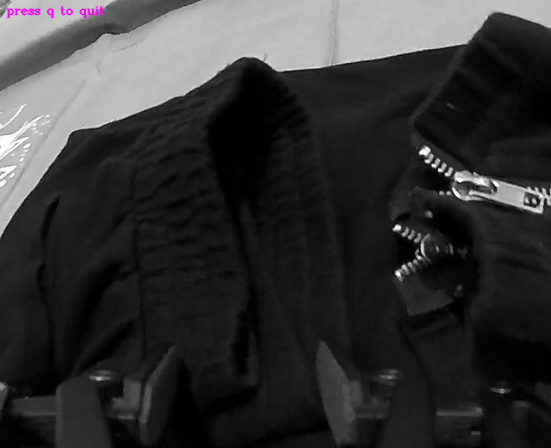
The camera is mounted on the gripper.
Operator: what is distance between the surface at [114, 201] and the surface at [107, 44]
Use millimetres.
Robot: 433 millimetres
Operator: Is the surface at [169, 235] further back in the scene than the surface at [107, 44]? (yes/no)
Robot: No
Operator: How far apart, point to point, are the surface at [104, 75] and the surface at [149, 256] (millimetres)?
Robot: 363 millimetres
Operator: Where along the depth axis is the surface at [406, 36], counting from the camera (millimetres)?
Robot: 298 millimetres
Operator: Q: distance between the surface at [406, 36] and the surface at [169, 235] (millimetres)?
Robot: 217 millimetres
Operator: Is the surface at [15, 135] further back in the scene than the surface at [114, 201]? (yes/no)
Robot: Yes
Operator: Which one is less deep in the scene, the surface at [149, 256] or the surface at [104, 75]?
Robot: The surface at [149, 256]
